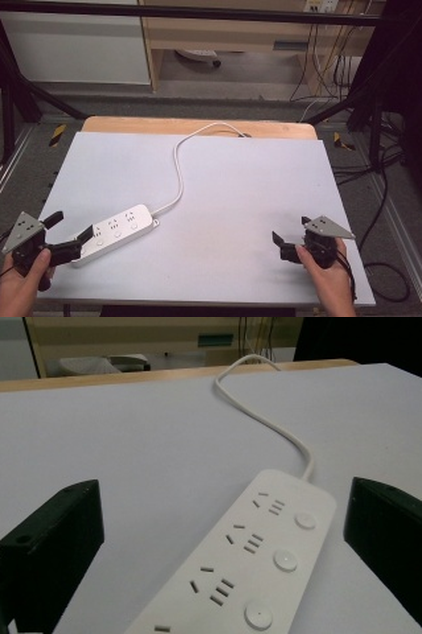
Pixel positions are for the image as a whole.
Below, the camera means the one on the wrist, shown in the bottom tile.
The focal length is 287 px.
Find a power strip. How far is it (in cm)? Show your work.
Pixel: (256, 555)
Edge pixels: (202, 542), (292, 618)
Size in the image = √((292 - 202)² + (618 - 542)²) = 118 px
Actual size ≈ 6.7 cm
Distance from the camera = focal length × actual size / size in the image = 287 × 6.7 / 118 = 16.3 cm
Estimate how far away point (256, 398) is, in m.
0.443
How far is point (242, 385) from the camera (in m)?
0.479
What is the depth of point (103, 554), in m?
0.208
